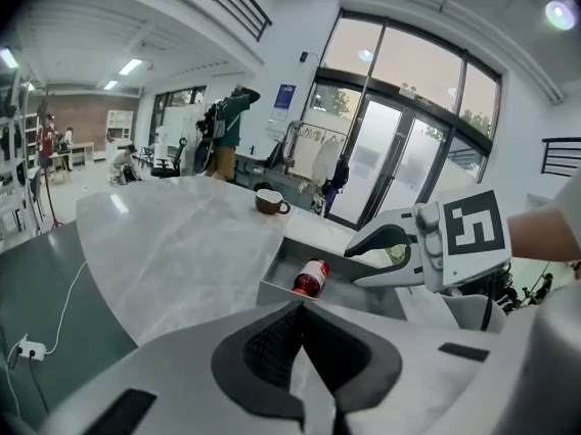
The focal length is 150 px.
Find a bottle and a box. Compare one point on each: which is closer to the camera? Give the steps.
Bottle: at (309, 282), depth ≈ 23.5 cm
Box: at (382, 301), depth ≈ 27.7 cm
Depths: 23.5 < 27.7
Answer: bottle
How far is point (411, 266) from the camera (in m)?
0.153
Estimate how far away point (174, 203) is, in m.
0.392
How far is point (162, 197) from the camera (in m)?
0.398
